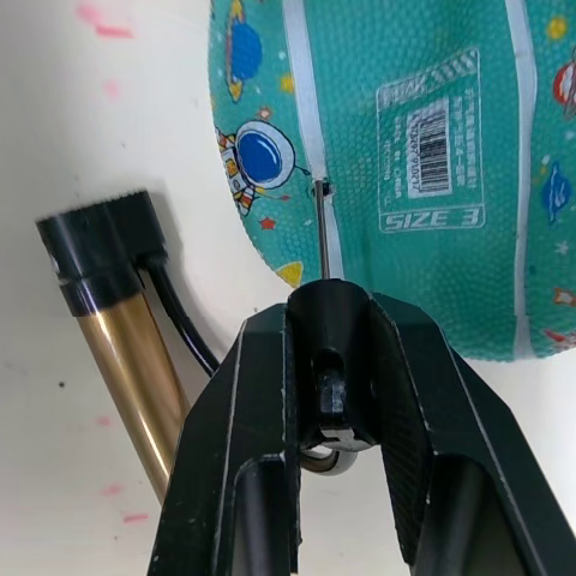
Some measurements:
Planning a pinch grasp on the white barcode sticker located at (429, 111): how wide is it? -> Just about 0.030 m.
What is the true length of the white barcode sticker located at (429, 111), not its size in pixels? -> It comes to about 0.045 m.
